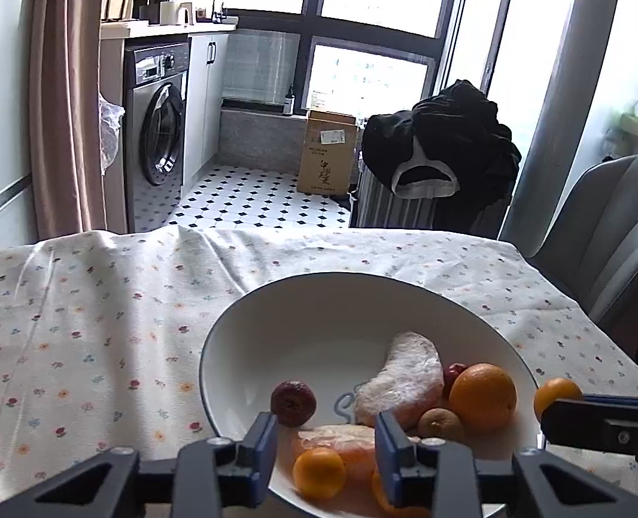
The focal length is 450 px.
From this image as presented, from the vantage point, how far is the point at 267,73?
104.93 inches

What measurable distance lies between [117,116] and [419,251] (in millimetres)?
1156

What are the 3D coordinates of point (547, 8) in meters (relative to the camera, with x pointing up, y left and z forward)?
(0.956, -0.820, 1.287)

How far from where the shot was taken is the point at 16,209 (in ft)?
2.929

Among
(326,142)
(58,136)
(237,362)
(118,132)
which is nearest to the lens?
(237,362)

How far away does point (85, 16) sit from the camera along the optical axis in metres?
0.900

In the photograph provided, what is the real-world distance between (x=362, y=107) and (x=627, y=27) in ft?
6.415

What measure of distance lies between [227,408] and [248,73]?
2782 millimetres

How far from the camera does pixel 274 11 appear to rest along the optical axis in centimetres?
246.1

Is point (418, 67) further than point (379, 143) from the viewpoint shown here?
Yes

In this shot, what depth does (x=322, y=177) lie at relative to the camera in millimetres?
2493

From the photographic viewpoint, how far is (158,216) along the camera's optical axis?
1.898 meters

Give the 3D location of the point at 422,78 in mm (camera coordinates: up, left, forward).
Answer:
(1174, -650, 2634)

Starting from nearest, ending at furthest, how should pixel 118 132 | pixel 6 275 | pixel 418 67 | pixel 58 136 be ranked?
1. pixel 6 275
2. pixel 58 136
3. pixel 118 132
4. pixel 418 67

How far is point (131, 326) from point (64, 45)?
37.00 inches

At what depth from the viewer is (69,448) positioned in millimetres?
202

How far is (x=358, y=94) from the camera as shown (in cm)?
272.6

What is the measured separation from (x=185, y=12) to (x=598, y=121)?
1696 mm

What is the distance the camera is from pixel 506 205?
4.141 feet

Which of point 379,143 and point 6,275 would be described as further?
point 379,143

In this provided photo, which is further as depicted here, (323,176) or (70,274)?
(323,176)

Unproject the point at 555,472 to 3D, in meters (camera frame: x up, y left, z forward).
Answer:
(-0.044, -0.051, 0.077)

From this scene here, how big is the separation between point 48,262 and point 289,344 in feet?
0.811
